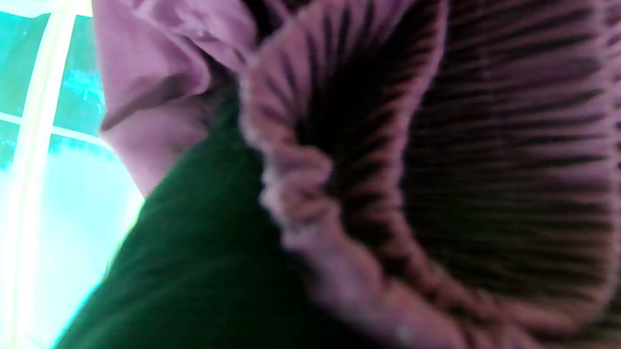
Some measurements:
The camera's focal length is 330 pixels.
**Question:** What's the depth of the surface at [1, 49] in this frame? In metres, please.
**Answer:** It's about 0.710 m away.

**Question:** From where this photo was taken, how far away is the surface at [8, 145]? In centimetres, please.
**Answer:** I'd estimate 65.4 cm.

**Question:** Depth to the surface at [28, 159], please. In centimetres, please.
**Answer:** About 63.4 cm.

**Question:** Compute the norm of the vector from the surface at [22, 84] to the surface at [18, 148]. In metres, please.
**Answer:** My estimate is 0.134 m.

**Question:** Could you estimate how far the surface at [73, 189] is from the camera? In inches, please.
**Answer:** 23.3 in, roughly.

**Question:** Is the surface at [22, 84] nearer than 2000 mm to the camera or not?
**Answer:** yes

